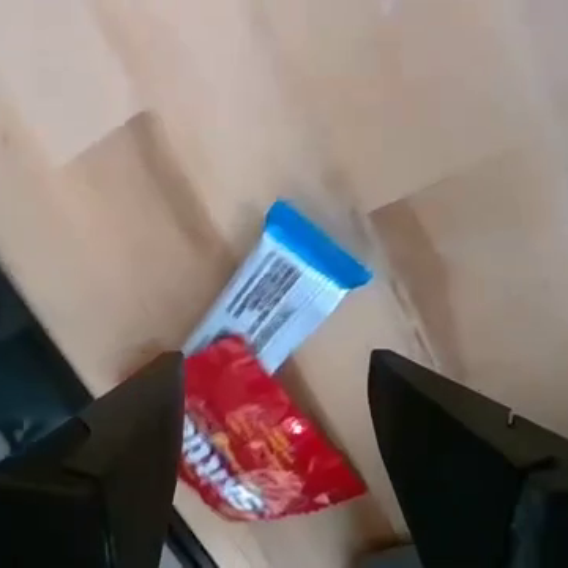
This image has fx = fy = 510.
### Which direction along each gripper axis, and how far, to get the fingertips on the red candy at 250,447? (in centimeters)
Left: 0.6 cm, down: 6.6 cm, forward: 5.8 cm.

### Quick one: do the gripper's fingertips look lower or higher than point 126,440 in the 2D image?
Higher.

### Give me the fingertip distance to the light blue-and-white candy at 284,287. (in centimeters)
5.0 cm.

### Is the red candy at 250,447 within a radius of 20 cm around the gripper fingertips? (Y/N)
Y.

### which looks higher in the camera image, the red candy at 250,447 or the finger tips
The finger tips.

